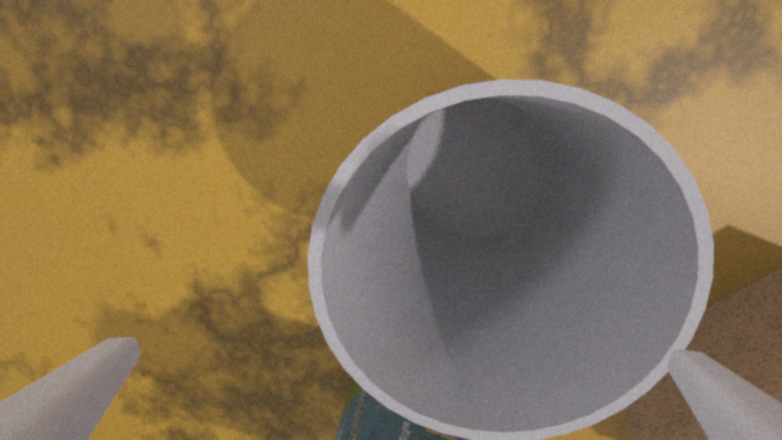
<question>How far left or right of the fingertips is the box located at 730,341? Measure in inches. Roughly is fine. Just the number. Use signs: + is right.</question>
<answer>5</answer>
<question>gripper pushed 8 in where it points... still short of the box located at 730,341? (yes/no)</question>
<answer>no</answer>
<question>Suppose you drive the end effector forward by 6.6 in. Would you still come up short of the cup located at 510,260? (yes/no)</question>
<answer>no</answer>
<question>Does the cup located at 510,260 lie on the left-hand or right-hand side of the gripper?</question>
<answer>right</answer>
